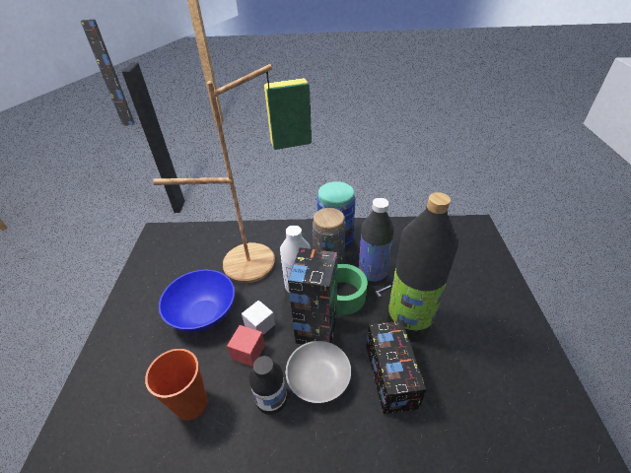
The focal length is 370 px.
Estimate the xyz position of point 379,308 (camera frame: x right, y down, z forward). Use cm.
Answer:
(13.2, 15.1, 77.2)

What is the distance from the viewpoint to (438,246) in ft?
1.807

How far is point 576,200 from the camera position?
1.979 metres

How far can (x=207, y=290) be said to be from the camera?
0.804 metres

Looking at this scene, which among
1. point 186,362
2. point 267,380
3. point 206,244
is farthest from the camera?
point 206,244

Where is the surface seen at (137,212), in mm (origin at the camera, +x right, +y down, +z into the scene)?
(-966, -131, 2012)

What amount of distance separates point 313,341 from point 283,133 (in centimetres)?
38.8

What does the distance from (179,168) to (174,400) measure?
6.565 feet

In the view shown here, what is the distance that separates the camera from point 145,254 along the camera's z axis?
910mm

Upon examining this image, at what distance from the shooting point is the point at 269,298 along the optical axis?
2.628 feet

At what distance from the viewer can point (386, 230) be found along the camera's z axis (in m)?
0.719

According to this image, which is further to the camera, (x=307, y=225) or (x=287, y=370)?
(x=307, y=225)

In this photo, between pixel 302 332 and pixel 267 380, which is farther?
pixel 302 332

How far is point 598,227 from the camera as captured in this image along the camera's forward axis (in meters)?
1.822

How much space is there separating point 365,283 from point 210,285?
0.333 metres

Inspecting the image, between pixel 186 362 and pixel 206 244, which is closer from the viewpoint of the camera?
pixel 186 362

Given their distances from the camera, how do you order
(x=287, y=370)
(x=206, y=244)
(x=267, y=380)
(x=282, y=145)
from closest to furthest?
(x=267, y=380)
(x=287, y=370)
(x=282, y=145)
(x=206, y=244)

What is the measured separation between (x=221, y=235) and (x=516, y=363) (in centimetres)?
70.9

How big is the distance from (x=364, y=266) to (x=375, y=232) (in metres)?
0.103

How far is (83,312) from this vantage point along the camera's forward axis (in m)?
1.531

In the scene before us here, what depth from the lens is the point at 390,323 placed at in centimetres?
65.9

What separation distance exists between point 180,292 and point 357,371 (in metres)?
0.399

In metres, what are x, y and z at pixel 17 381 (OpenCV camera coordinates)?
(-1.060, 0.517, 1.318)
